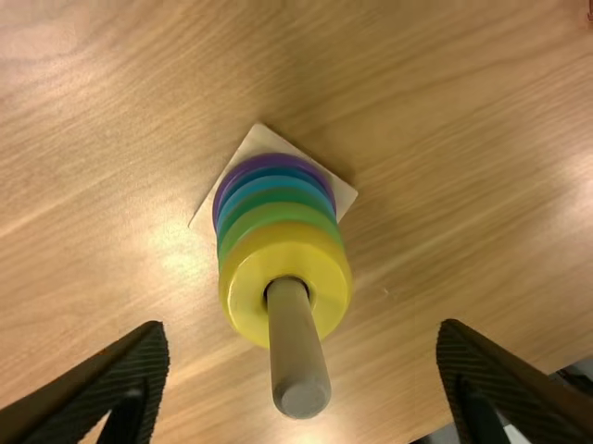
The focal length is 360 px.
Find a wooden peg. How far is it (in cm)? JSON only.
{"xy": [296, 355], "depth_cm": 9.3}
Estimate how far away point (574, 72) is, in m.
0.26
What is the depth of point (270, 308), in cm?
12.2
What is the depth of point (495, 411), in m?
0.06
